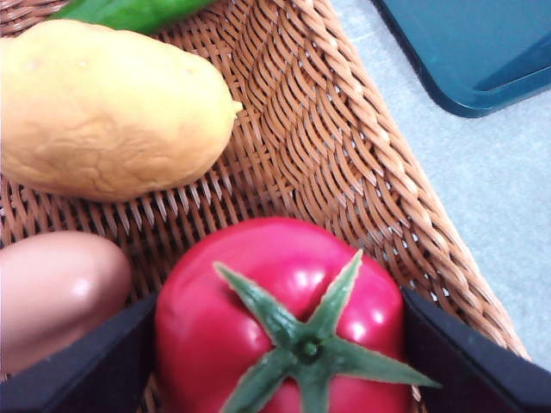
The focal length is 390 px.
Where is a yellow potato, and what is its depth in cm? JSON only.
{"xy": [104, 113], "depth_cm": 13.0}
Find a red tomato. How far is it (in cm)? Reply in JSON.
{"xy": [284, 327], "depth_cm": 8.6}
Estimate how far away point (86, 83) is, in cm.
12.9
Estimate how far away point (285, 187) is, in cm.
18.8
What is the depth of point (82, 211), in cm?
17.4
